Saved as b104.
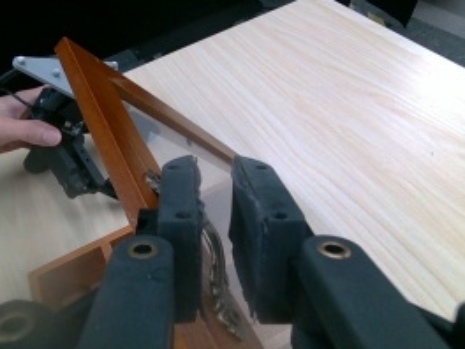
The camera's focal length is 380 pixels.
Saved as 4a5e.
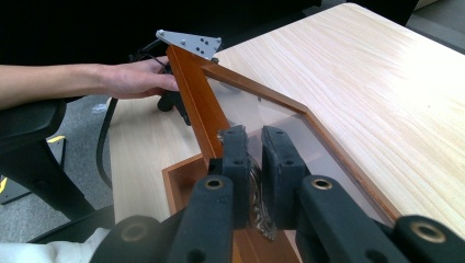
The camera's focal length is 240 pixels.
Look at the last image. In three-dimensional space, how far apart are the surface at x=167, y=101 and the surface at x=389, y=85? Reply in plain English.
Measured point to point, the surface at x=167, y=101 and the surface at x=389, y=85 are 371 mm apart.
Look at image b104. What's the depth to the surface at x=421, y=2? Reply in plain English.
From the lens, the surface at x=421, y=2 is about 1786 mm away.
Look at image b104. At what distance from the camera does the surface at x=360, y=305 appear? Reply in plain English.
The camera's distance to the surface at x=360, y=305 comes out to 61 mm.
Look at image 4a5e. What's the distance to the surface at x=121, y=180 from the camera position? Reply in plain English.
The range from the camera to the surface at x=121, y=180 is 363 mm.
